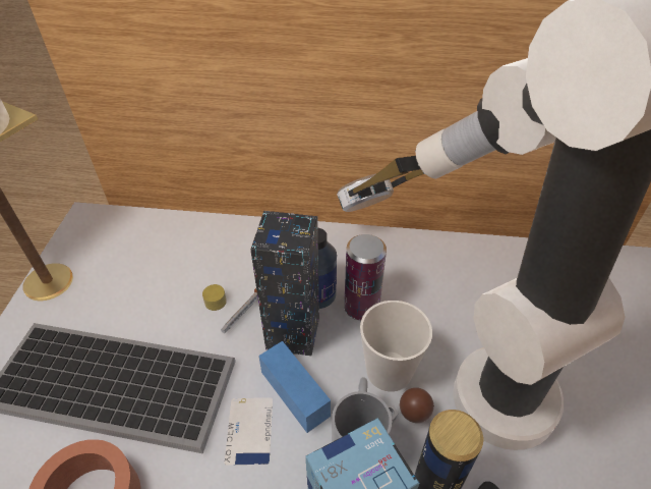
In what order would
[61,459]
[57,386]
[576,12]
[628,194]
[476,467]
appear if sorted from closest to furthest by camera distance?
[576,12] < [628,194] < [61,459] < [476,467] < [57,386]

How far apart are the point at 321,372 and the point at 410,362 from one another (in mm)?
144

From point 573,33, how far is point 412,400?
17.69 inches

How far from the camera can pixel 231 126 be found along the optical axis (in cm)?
93.5

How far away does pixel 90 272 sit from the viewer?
84.7cm

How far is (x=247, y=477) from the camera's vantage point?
0.63 metres

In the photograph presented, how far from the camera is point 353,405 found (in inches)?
24.28

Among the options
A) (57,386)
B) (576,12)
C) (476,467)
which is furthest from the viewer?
(57,386)

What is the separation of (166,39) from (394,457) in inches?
27.39

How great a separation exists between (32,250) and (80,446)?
1.026 feet

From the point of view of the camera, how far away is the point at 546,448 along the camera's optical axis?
0.65 metres

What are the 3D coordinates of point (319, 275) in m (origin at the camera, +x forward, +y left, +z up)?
(0.742, 0.008, -0.043)

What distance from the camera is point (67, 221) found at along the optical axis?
0.93 meters

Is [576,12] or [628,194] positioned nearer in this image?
[576,12]

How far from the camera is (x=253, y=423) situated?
0.67m

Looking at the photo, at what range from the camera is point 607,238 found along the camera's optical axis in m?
0.44

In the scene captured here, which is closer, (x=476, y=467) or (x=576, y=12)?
(x=576, y=12)

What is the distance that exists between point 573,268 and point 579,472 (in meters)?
0.31

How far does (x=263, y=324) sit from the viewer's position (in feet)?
2.30

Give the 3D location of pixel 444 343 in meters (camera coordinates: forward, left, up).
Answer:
(0.755, -0.168, -0.140)

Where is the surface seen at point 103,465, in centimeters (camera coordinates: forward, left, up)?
(62.4, 26.0, -25.8)

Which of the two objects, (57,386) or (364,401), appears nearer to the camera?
(364,401)

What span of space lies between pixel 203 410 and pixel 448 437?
0.31 metres
